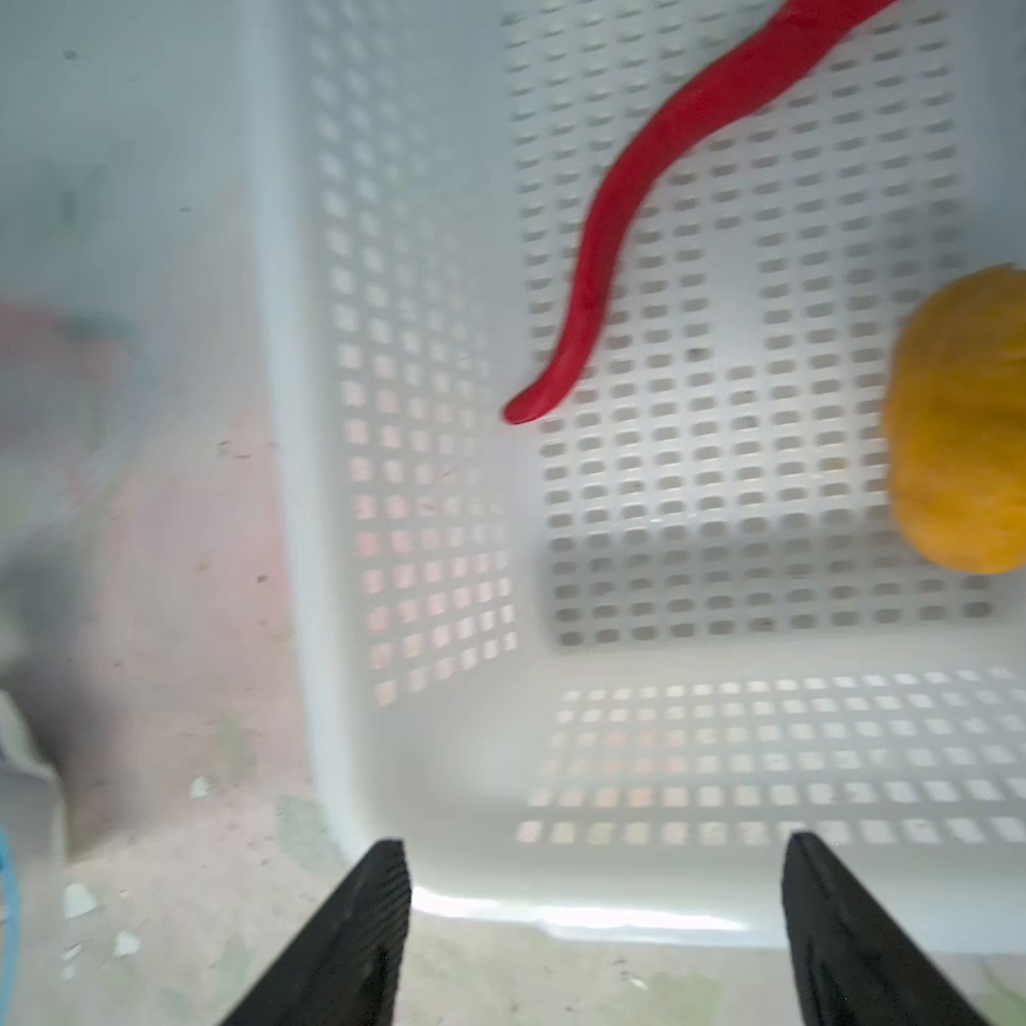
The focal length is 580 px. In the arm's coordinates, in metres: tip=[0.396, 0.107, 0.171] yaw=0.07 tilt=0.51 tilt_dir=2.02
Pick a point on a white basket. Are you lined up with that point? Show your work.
White basket: pixel (300, 446)
Going straight down, the gripper lands at: (654, 664)
Error right in the image ~ -0.087 m
Error up in the image ~ 0.073 m
Image right, in the arm's axes = (cos(yaw), sin(yaw)) = (cos(0.07), sin(0.07)) = (0.998, 0.070)
Image up, in the arm's axes = (-sin(yaw), cos(yaw)) = (-0.070, 0.998)
Move = error right * image right + error up * image up = -0.087 * (0.998, 0.070) + 0.073 * (-0.070, 0.998) = (-0.092, 0.067) m
New position = tip + move = (0.396, 0.107) + (-0.092, 0.067) = (0.304, 0.174) m
Distance to move = sqrt((-0.092)**2 + 0.067**2) = 0.114 m
Lined up (within 0.02 m)? 0.114 >= 0.02, so no
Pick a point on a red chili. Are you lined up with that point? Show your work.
Red chili: pixel (638, 194)
Going straight down, the gripper lands at: (654, 664)
Error right in the image ~ -0.004 m
Error up in the image ~ 0.177 m
Image right, in the arm's axes = (cos(yaw), sin(yaw)) = (cos(0.07), sin(0.07)) = (0.998, 0.070)
Image up, in the arm's axes = (-sin(yaw), cos(yaw)) = (-0.070, 0.998)
Move = error right * image right + error up * image up = -0.004 * (0.998, 0.070) + 0.177 * (-0.070, 0.998) = (-0.016, 0.176) m
New position = tip + move = (0.396, 0.107) + (-0.016, 0.176) = (0.380, 0.283) m
Distance to move = sqrt((-0.016)**2 + 0.176**2) = 0.177 m
Lined up (within 0.02 m)? 0.177 >= 0.02, so no
